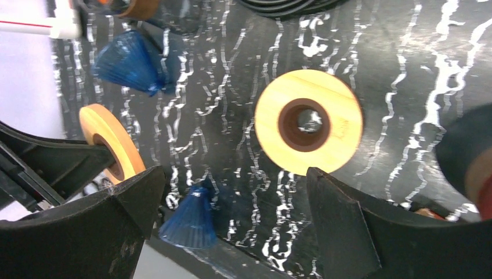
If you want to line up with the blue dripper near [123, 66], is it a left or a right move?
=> left
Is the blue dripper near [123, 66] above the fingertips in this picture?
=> yes
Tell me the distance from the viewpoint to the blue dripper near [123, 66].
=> ~38.6 cm
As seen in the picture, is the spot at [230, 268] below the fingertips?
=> yes
